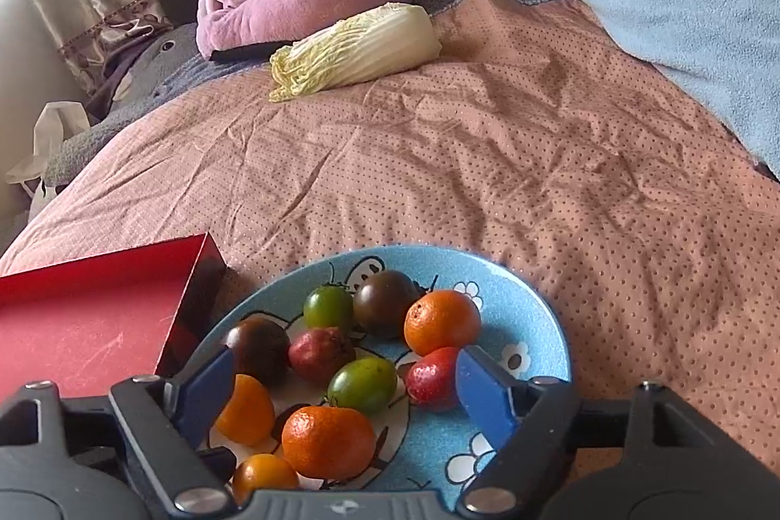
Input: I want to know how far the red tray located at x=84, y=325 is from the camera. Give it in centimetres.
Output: 35.4
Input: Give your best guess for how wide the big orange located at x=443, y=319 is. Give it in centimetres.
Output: 3.8
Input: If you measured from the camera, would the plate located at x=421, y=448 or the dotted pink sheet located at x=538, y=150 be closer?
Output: plate
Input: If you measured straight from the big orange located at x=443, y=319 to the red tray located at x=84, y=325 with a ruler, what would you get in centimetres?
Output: 29.1
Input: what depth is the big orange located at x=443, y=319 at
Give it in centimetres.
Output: 22.8
